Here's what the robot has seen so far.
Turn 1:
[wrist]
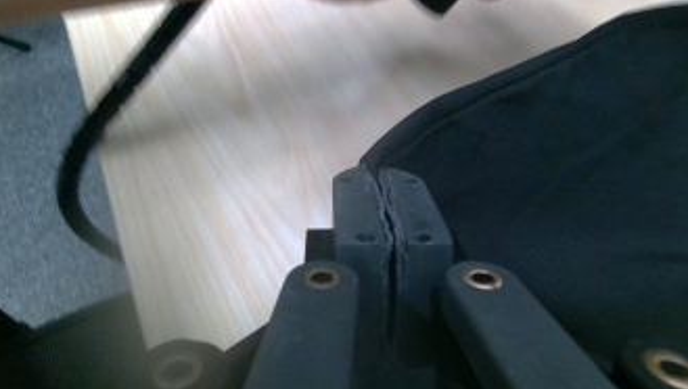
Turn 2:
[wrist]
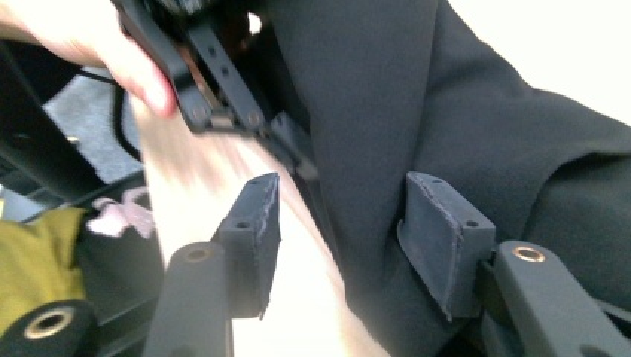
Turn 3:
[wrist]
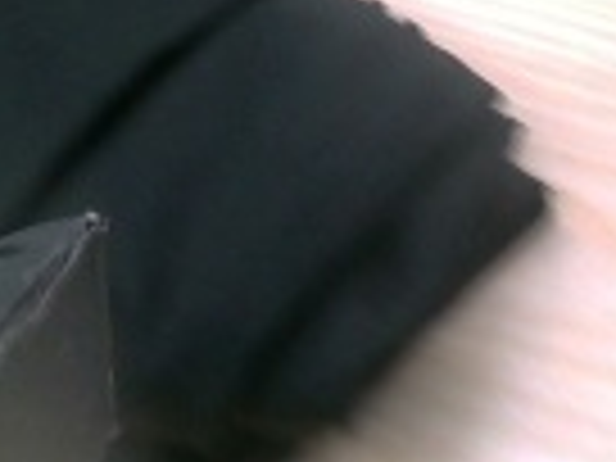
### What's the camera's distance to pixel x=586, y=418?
185 mm or so.

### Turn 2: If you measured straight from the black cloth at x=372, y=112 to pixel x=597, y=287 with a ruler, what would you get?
Best guess: 81 mm.

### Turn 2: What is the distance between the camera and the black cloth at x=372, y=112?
Roughly 113 mm from the viewpoint.

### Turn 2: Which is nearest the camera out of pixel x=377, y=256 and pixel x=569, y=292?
Pixel x=569, y=292 is closest.

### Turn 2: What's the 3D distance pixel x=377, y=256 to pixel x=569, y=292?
About 52 mm, straight-line.

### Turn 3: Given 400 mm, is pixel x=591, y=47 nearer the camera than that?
yes

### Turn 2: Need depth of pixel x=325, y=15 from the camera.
It's about 122 mm away.

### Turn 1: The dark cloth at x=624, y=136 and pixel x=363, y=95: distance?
The distance is about 117 mm.

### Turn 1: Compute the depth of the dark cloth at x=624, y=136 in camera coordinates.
The depth is 198 mm.

